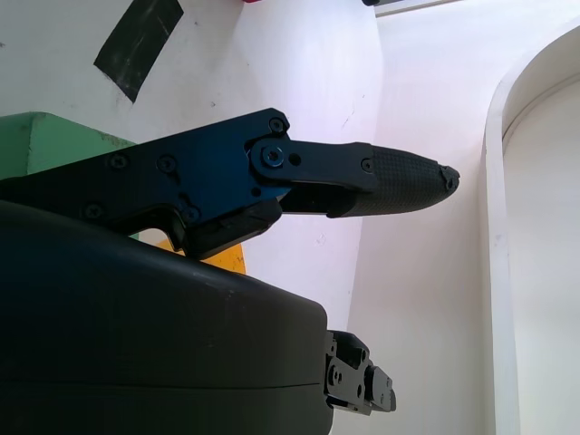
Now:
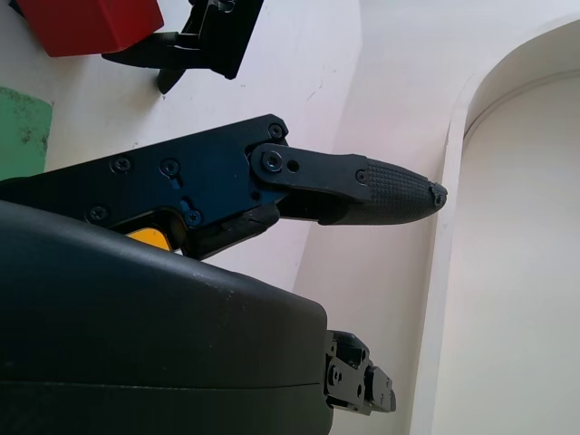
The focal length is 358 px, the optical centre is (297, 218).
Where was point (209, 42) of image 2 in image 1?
moved
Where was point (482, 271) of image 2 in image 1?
[546, 280]
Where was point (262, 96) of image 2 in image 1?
[303, 126]
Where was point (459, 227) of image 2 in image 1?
[511, 236]
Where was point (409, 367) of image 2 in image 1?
[482, 391]
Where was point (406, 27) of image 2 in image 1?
[424, 45]
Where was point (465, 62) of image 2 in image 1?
[490, 69]
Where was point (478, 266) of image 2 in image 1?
[541, 275]
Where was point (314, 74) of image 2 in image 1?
[345, 100]
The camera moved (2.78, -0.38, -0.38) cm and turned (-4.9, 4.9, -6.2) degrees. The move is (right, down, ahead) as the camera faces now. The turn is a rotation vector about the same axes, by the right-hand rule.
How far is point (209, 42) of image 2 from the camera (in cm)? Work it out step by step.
Same point in image 1: it moved, so can't triangulate
Depth by eye ≈ 19.4 cm
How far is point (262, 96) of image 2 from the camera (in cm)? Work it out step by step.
Same point in image 1: (303, 126)
Lens distortion: small
With the camera's turn undone = (303, 126) rotated by (4.9, -4.9, 6.2) degrees = (284, 92)
Shift in x = 284 − 262 = 22 px
Pixels from centre = 284 − 297 = -13 px
Depth = (focal length × move right − pixels from centre × move ahead) / shift = (358 × 2.78 − (-13) × (-0.38)) / 22 = (995.24 − 4.94) / 22 = 990.3 / 22 = 45.0 cm
